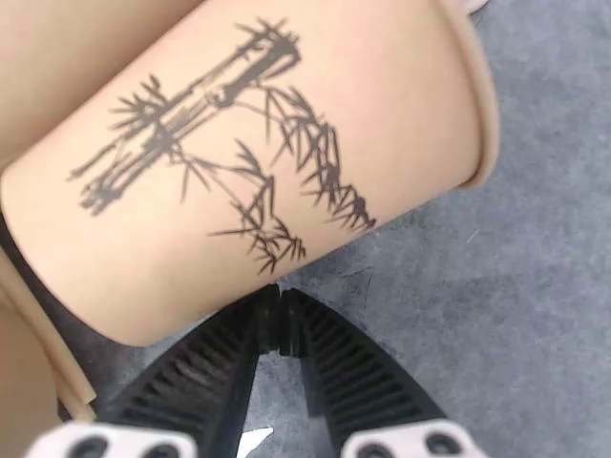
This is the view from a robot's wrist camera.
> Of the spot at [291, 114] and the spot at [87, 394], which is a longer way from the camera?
the spot at [87, 394]
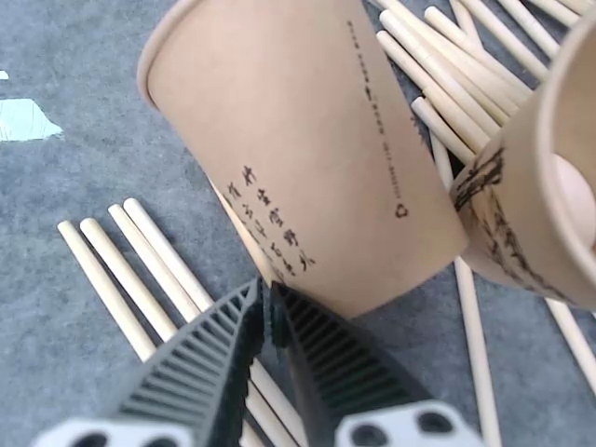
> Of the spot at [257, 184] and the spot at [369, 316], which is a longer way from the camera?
the spot at [369, 316]
